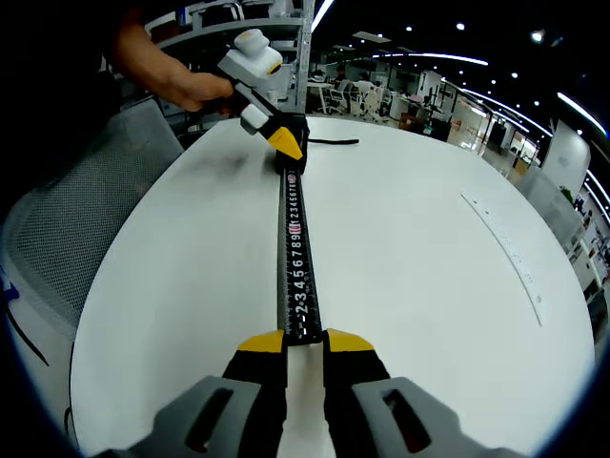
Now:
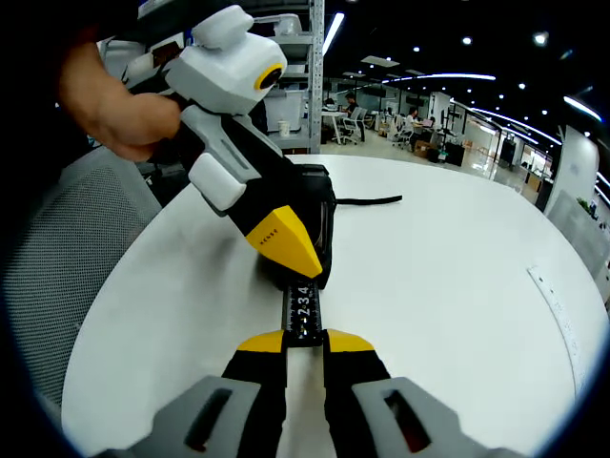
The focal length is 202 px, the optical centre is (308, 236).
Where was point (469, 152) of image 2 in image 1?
[457, 130]
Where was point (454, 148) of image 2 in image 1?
[440, 124]
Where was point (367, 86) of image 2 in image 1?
[357, 59]
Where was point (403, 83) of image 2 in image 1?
[394, 59]
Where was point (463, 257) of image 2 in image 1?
[398, 175]
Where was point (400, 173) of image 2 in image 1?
[366, 131]
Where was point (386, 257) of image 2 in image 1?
[340, 167]
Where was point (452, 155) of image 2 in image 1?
[437, 130]
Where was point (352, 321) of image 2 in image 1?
[316, 188]
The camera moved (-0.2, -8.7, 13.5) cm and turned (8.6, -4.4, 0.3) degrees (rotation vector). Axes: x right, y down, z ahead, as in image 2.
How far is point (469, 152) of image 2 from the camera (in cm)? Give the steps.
Same point in image 1: (457, 130)
Lens distortion: too large to triangulate
Estimated depth ≈ 388.9 cm
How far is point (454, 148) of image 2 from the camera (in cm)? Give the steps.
Same point in image 1: (440, 124)
Lens distortion: too large to triangulate
Estimated depth ≈ 340.4 cm
